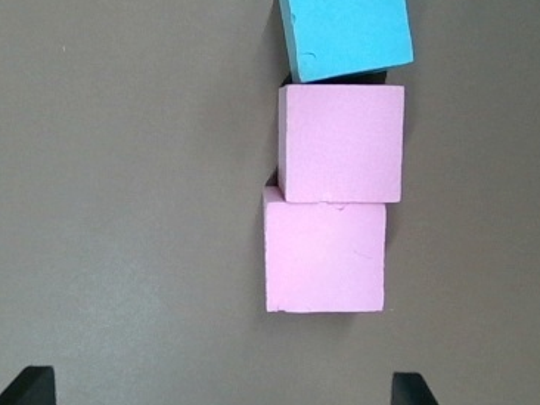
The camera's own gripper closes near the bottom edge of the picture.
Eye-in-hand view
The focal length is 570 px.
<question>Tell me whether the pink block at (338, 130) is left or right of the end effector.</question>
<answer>Right, no doubt.</answer>
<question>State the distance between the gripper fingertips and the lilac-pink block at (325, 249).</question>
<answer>I'd put it at 150 mm.</answer>
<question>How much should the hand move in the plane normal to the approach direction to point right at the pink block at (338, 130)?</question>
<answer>It's 50 mm to the right and 78 mm up.</answer>
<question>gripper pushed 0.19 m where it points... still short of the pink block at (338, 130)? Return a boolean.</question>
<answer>False</answer>
